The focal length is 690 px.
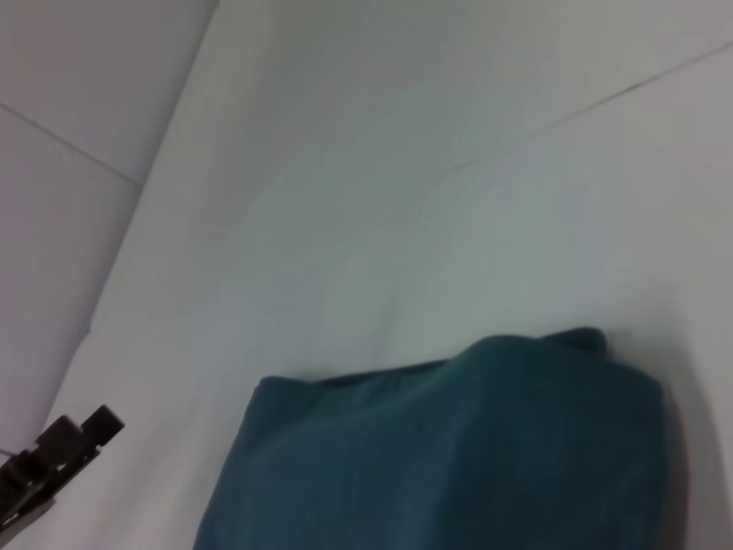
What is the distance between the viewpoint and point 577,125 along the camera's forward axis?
36.9 centimetres

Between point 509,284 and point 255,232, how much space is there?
1.032 ft

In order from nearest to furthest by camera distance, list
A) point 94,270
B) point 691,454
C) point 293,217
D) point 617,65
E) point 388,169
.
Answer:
point 691,454 → point 617,65 → point 388,169 → point 293,217 → point 94,270

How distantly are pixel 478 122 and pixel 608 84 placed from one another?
0.091m

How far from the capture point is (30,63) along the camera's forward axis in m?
0.900

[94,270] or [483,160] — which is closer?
[483,160]

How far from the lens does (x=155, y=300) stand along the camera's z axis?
0.725 meters

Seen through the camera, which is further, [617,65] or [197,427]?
[197,427]

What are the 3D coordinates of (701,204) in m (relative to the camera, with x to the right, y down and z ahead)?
(0.137, -0.031, 0.292)

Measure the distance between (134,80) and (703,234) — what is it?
0.900m

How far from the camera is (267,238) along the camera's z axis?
586 mm

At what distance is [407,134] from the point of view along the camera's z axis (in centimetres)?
49.6

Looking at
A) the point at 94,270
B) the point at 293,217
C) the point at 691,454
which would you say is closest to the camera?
the point at 691,454

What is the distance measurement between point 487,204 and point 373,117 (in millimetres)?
186

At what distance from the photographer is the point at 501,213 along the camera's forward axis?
1.251 feet

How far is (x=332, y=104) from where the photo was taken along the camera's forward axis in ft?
2.017

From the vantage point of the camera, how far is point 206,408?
532mm

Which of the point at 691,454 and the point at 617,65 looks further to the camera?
the point at 617,65

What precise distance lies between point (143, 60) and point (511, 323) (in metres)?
0.858

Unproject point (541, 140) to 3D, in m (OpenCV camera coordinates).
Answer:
(0.093, -0.076, 0.385)

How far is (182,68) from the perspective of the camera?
3.481 feet

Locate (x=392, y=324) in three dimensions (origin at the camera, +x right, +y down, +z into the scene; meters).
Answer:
(0.011, 0.027, 0.407)

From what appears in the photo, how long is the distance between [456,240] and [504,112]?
0.286 feet
